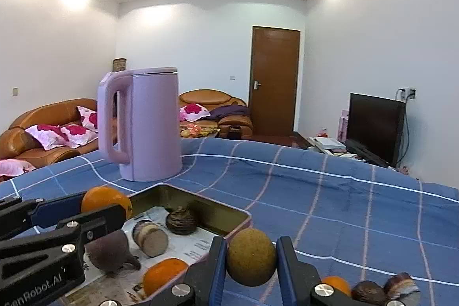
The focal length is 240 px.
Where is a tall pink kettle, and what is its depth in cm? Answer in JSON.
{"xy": [147, 154], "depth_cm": 42.2}
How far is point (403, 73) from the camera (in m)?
1.372
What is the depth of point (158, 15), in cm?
345.7
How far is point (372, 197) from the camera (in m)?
0.350
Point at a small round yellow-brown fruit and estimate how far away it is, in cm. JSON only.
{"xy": [251, 255], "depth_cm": 10.7}
